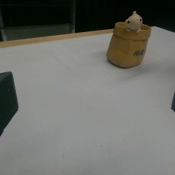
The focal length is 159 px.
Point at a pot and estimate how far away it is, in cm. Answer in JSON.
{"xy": [129, 45], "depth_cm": 30.3}
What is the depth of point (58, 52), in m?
0.37
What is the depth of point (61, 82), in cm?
26.7
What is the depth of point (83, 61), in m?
0.34
